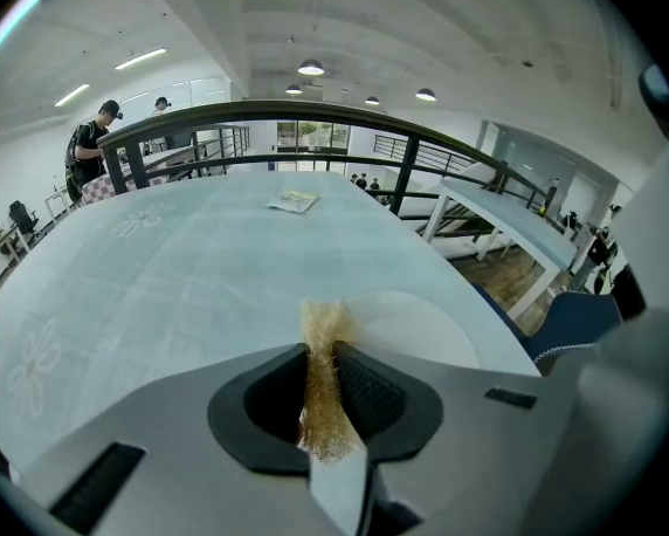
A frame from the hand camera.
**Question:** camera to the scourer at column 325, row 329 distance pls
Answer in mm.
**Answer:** I'd estimate 117 mm.

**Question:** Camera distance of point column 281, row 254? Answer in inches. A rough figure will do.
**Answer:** Estimated at 9 in.

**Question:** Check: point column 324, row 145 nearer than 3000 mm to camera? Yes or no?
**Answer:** no

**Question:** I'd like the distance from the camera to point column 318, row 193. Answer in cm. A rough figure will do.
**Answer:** It's roughly 41 cm from the lens.

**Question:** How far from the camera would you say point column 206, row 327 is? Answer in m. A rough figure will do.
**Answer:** I'd say 0.13 m.

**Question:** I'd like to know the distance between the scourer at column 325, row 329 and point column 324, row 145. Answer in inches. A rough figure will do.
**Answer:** Roughly 266 in in a straight line.

